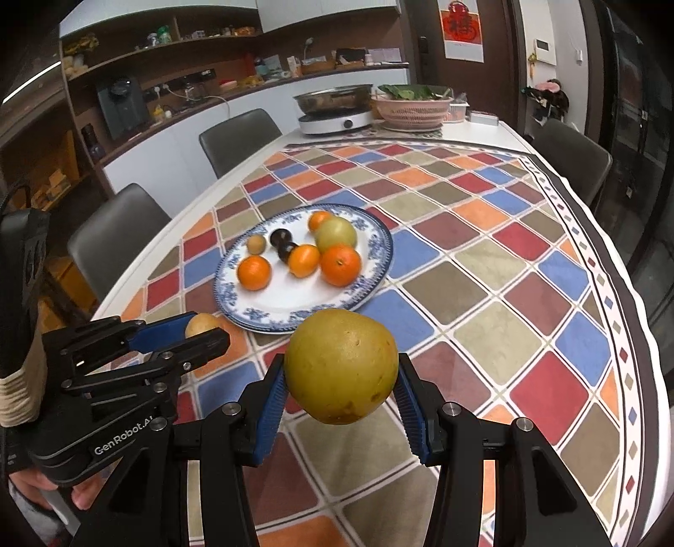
> Quick check: how far is the large yellow-green pear at 341,366 from the checked tablecloth at 506,295? Round it. Reply in plain English.
The real-world distance between the large yellow-green pear at 341,366 and the checked tablecloth at 506,295 is approximately 22 centimeters.
> Quick check: how far is pixel 500,404 from pixel 167,260? Round it. Reply in plain English.
The real-world distance between pixel 500,404 and pixel 167,260 is approximately 50 centimeters.
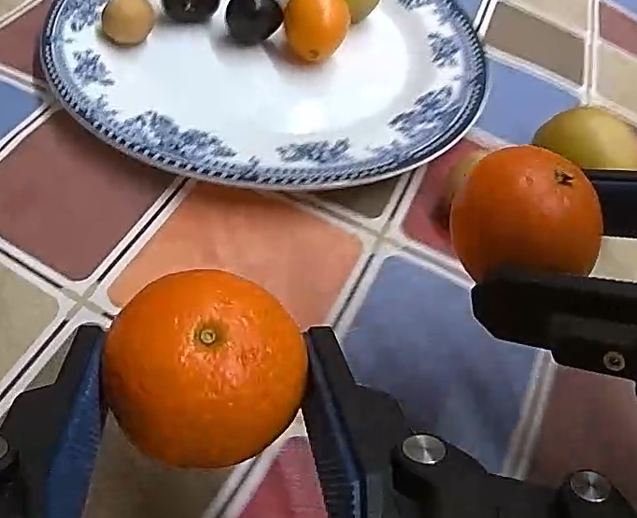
> Quick check: how far is pixel 633,232 from pixel 334,366? Round it. Reply in plain English.
The real-world distance between pixel 633,232 and pixel 334,366 is approximately 10 centimeters.
> Quick check: how far is pixel 87,357 from pixel 412,79? Round it. Reply in plain English.
The real-world distance between pixel 87,357 and pixel 412,79 is approximately 21 centimeters.
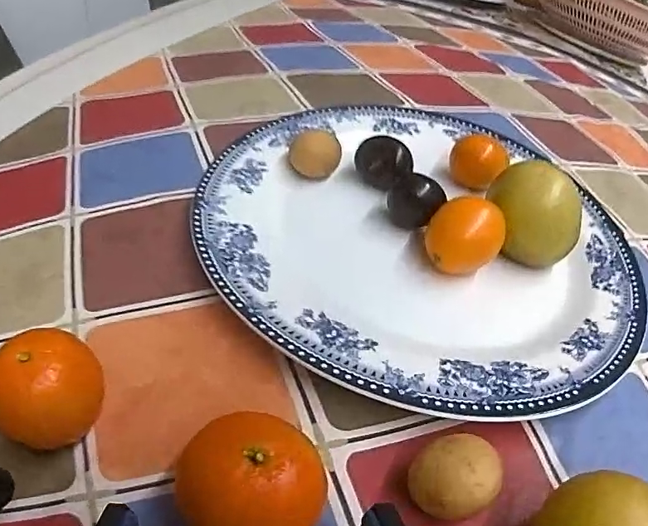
> Quick check: how far is pixel 479,277 from the long dining table at 109,56? Round it. Reply in plain English.
The real-world distance between pixel 479,277 and the long dining table at 109,56 is approximately 38 centimeters.
> Quick check: how far is pixel 157,398 from pixel 352,138? Round it. Reply in plain English.
The real-world distance between pixel 157,398 and pixel 352,138 is approximately 19 centimeters.
